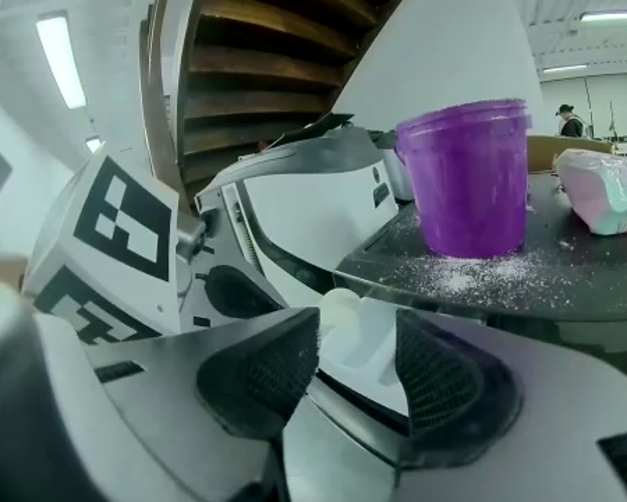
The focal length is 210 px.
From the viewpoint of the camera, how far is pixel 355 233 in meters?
0.535

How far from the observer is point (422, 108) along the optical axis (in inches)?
45.12

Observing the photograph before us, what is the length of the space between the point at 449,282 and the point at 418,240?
0.115m

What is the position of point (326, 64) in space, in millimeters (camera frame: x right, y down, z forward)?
(42, -1433, 1255)

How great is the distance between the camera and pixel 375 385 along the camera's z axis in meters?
0.183

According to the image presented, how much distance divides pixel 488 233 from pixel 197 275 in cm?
27.4

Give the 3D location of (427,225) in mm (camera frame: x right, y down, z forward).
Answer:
(145, -30, 243)

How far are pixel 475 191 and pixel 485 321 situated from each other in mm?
124

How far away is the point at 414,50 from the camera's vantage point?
93.6 cm

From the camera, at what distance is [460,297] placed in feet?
0.535

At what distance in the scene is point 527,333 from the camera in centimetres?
12.1

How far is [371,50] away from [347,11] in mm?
413

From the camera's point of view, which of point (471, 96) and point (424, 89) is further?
point (424, 89)

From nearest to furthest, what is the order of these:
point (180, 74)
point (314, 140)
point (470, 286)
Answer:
point (470, 286) < point (314, 140) < point (180, 74)

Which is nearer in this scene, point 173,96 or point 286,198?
point 286,198

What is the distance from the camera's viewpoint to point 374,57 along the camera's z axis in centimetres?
113.9

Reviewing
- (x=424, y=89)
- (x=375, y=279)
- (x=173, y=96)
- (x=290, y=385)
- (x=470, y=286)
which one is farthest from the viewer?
(x=424, y=89)

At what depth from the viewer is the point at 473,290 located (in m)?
0.162

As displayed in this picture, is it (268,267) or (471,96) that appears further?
(471,96)

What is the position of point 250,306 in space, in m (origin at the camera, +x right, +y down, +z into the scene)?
(-0.056, 0.049, 0.188)

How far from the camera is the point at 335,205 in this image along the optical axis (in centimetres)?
50.5

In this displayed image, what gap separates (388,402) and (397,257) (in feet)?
0.556

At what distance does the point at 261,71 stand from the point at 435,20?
123.7 cm
